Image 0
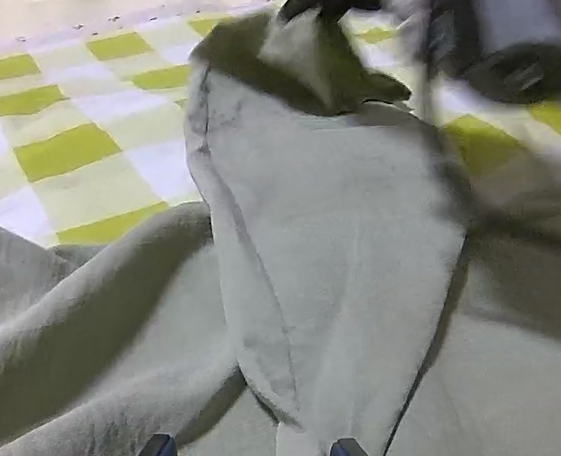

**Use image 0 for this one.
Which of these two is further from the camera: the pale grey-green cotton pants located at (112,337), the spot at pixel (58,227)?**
spot at pixel (58,227)

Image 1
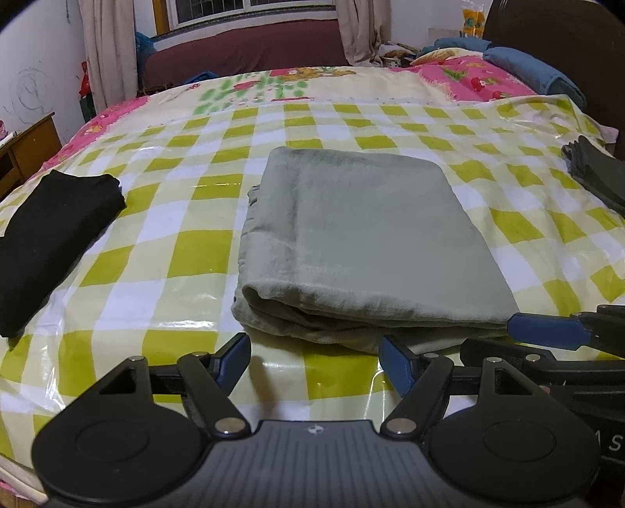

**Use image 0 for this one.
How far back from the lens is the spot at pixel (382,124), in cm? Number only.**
31.4

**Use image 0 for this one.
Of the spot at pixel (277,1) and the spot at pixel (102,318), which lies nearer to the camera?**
spot at pixel (102,318)

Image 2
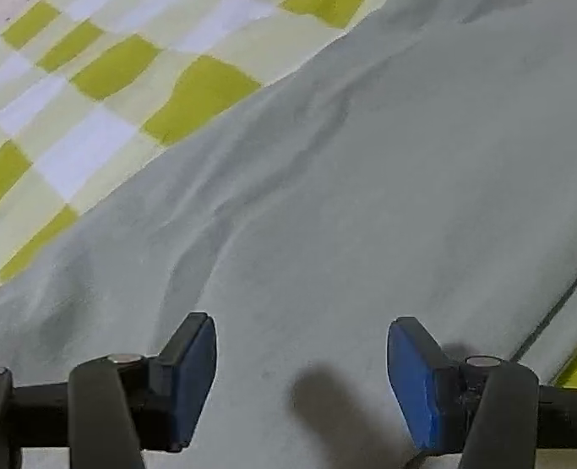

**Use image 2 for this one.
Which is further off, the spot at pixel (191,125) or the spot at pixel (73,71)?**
spot at pixel (73,71)

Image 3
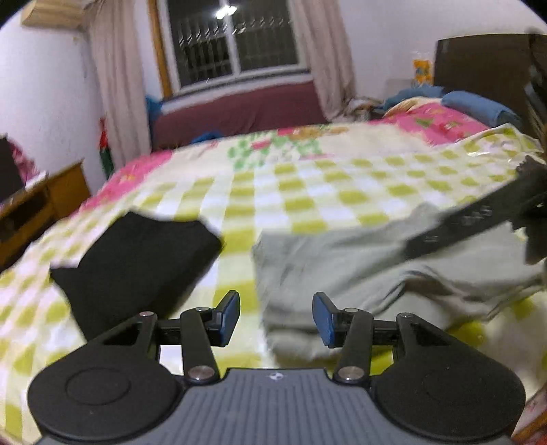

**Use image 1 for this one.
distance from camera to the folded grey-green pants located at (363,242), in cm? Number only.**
21.6

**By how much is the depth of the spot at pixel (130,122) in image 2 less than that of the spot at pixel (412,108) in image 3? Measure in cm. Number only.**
71.4

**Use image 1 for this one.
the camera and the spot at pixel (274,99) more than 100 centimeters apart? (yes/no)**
no

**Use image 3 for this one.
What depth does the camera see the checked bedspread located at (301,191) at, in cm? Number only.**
53.9

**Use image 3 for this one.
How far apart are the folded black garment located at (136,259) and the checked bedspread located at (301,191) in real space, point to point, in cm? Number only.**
35.7

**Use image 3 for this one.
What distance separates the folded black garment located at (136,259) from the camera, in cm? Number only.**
31.7

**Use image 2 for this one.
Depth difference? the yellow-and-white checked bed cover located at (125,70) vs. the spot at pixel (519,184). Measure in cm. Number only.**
17.1

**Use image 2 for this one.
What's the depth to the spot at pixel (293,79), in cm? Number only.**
29.5

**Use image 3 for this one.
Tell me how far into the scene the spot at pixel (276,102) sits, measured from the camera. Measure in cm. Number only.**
204.1

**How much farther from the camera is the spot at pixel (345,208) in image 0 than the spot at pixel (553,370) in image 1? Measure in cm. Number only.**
17.3

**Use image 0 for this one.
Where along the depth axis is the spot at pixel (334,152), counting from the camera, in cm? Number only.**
28.6

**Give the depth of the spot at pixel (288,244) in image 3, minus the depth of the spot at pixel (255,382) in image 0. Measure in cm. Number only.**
13.4

